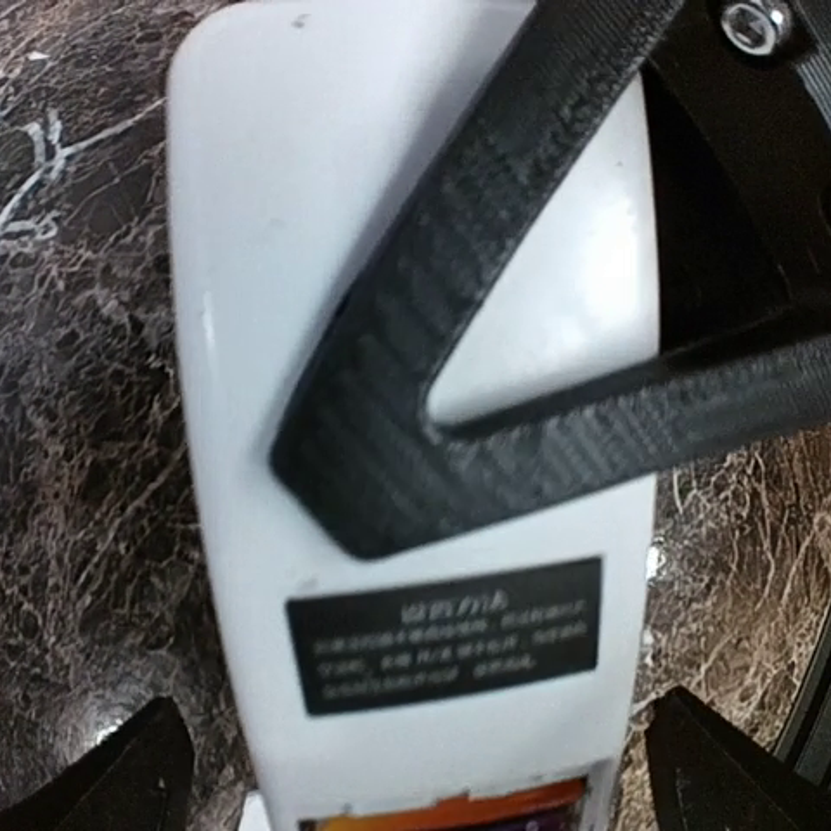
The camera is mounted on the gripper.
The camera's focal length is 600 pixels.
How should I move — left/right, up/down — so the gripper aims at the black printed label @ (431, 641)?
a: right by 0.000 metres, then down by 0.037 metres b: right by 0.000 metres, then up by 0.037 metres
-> b
